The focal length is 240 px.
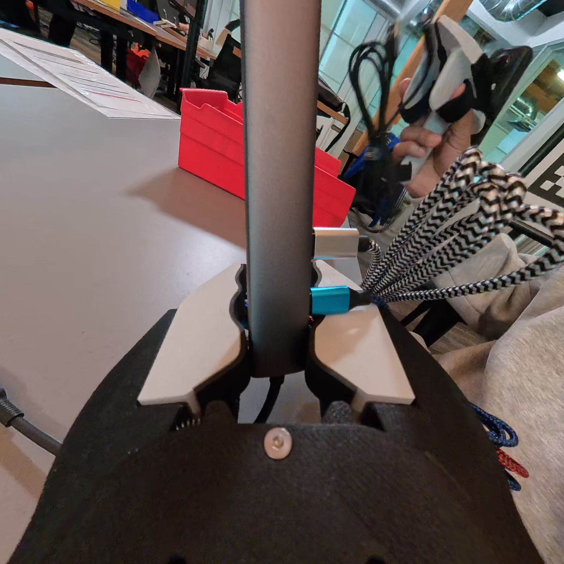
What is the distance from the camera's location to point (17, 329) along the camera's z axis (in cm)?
13.9

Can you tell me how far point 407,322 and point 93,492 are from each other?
634mm

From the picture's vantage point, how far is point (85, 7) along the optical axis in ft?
5.433

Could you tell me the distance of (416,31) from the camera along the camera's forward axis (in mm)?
3778

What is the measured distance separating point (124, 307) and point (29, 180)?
0.173 m

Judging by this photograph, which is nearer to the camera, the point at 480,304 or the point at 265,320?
the point at 265,320

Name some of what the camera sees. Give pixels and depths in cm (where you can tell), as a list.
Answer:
- black cable coil (372,76)
- upright grey bar (279,183): 6.7 cm
- red bin (213,152): 35.8 cm
- blue plug (329,300): 8.6 cm
- black-and-white braided cable (442,238)
- printed sheet (76,79): 44.2 cm

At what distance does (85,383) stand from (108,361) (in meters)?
0.016

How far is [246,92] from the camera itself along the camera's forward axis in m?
0.061

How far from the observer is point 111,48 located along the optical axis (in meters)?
2.194

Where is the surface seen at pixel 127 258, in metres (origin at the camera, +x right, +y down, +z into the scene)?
(-0.138, -0.021, 0.211)

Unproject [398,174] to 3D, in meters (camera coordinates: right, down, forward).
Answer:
(0.168, -0.154, 0.341)

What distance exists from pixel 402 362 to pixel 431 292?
0.059m

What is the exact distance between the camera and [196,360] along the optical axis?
72 millimetres

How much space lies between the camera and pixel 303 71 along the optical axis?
60mm

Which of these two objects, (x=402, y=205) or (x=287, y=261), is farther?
(x=402, y=205)

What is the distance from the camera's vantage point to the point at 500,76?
29.9 centimetres

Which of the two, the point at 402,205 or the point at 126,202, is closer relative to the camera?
the point at 126,202
